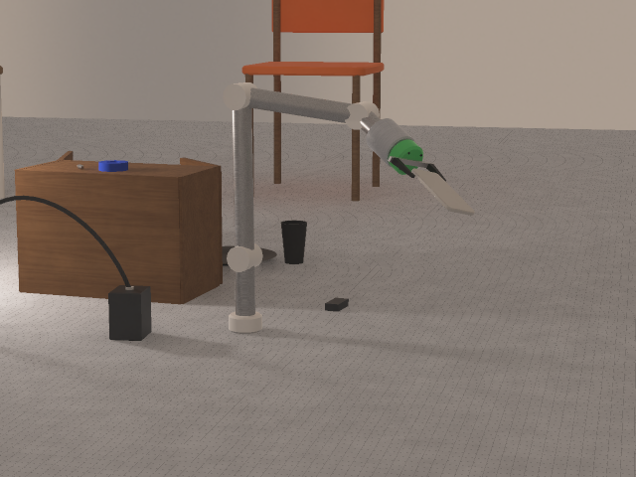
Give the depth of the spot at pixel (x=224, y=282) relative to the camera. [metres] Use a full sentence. The camera is separated from the spot at pixel (x=224, y=282) by 3.31 meters.
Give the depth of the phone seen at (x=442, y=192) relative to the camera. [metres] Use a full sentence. The camera is separated from the phone seen at (x=442, y=192) by 2.55 meters.
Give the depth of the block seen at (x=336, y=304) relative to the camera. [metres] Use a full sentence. The camera is separated from the block seen at (x=336, y=304) by 3.00 meters.
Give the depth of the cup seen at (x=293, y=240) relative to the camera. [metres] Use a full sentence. The camera is separated from the cup seen at (x=293, y=240) by 3.53 meters.
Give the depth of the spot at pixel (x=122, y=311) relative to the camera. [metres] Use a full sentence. The camera is separated from the spot at pixel (x=122, y=311) by 2.73 meters.
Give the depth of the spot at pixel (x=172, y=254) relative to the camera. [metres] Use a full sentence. The camera is separated from the spot at pixel (x=172, y=254) by 3.06 meters.
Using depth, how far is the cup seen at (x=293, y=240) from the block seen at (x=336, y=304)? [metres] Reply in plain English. Straight-line distance, the cup seen at (x=293, y=240) to the block seen at (x=336, y=304): 0.56 meters.
